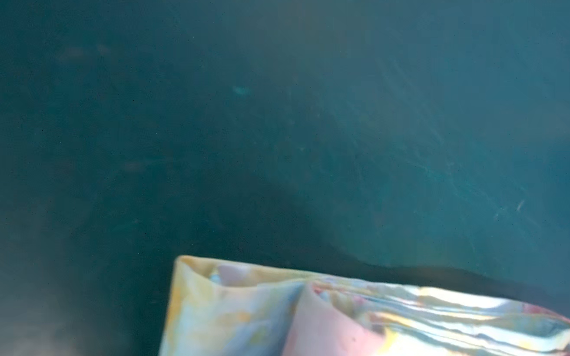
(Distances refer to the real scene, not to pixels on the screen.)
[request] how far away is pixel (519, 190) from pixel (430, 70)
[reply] They're about 0.080 meters apart.
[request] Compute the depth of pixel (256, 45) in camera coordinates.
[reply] It's 0.096 meters away.
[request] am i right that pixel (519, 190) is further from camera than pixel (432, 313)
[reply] Yes
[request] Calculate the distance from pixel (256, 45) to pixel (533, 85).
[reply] It comes to 0.133 meters.
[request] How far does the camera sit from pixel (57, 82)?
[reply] About 0.077 meters from the camera.
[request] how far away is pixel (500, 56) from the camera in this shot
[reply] It's about 0.136 meters away.
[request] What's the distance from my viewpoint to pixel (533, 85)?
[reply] Somewhere near 0.145 meters.
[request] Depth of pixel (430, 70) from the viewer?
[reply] Depth: 0.122 meters.
